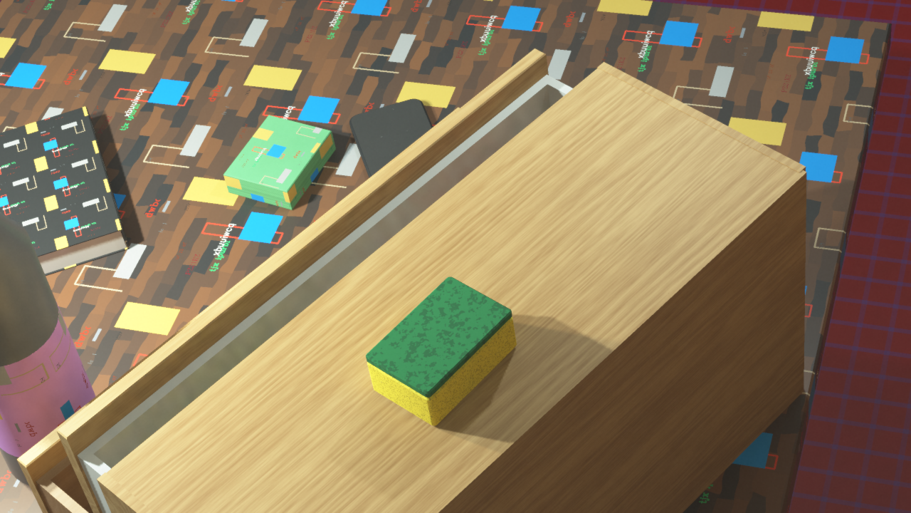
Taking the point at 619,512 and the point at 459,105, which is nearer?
the point at 619,512

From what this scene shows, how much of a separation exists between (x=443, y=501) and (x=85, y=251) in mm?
643

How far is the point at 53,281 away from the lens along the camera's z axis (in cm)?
172.2

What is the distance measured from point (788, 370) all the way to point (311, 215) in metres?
0.48

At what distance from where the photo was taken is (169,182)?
5.881ft

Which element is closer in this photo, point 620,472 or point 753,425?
point 620,472

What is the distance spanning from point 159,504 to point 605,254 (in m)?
0.35

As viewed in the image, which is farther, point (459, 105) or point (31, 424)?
point (459, 105)

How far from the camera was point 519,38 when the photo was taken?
187.2cm

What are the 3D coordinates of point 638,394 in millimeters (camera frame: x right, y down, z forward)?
(127, 95, 1319)

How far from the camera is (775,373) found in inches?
58.06

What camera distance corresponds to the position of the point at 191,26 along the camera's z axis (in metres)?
1.95

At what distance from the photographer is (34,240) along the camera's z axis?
1724 millimetres

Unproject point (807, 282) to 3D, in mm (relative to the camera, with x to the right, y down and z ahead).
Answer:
(298, 22, 1610)

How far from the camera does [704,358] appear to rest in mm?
1369

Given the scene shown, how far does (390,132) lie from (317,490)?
0.64 meters

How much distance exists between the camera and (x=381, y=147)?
5.830 feet
